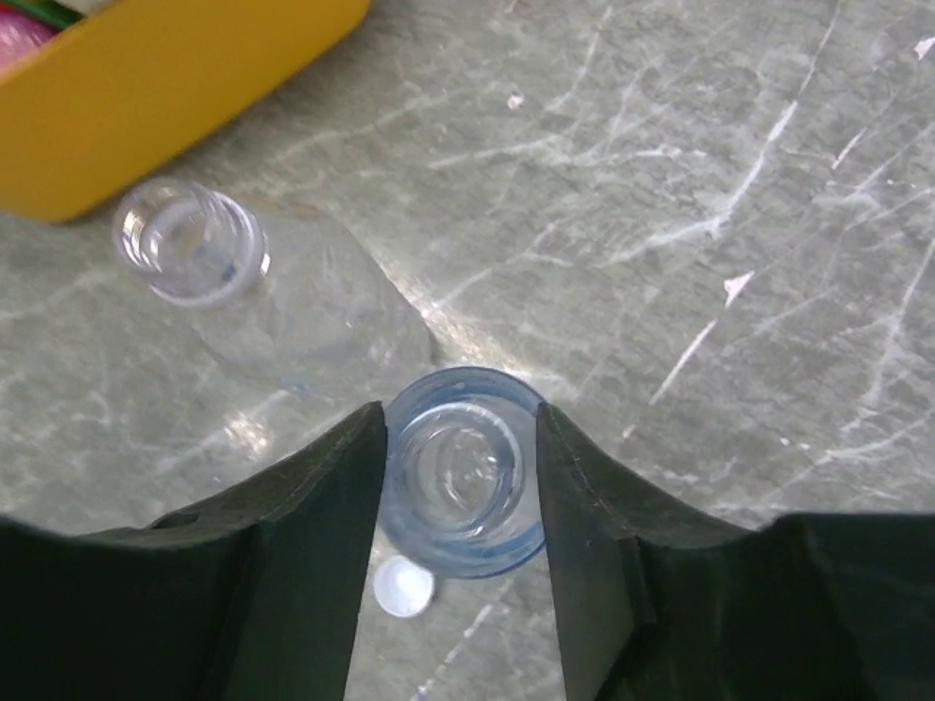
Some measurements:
(1) Suppose the bottle seen at (281,295) and the white cap seen at (403,587) were aligned directly in front of the lens, one behind the other. Which would be hidden, the bottle seen at (281,295) or the white cap seen at (403,587)?
Solution: the white cap
(2) If the two objects were slid sideways until they lined up along the camera's line of sight, which would block the other from view, the bottle seen at (281,295) or the white cap seen at (403,587)?
Solution: the bottle
(3) If the robot turned its wrist camera as little as possible so that the bottle seen at (281,295) ended up dead centre, would it turn left or right?
Solution: left
